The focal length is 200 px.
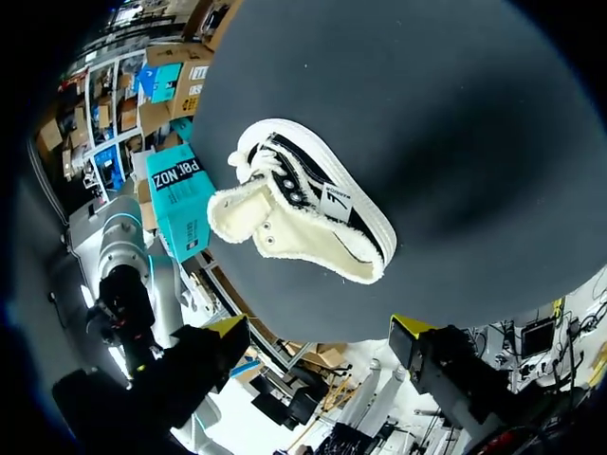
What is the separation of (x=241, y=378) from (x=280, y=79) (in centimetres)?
200.3

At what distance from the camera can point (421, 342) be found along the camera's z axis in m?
0.068

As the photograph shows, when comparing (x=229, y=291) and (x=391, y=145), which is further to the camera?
(x=229, y=291)

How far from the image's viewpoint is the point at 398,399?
1945 mm

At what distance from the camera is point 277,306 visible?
544 millimetres

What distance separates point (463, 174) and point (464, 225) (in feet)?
0.174

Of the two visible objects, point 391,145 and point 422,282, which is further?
point 422,282

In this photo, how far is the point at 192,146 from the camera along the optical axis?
0.454 m

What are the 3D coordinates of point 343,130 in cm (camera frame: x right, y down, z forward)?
(3.2, -12.8, 20.2)

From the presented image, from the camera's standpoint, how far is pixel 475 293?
18.4cm

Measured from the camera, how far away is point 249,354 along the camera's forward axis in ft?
4.437

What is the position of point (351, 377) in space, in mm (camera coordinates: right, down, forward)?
(525, 2039, 2451)

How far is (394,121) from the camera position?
0.538 ft

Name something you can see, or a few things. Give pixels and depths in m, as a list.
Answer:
- shoe (303, 204): 0.176 m
- teal shoebox (180, 194): 0.389 m

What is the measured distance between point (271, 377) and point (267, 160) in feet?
9.345

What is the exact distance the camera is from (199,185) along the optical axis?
1.409ft

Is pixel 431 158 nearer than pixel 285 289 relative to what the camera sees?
Yes

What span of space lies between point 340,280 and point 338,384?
10.013 ft
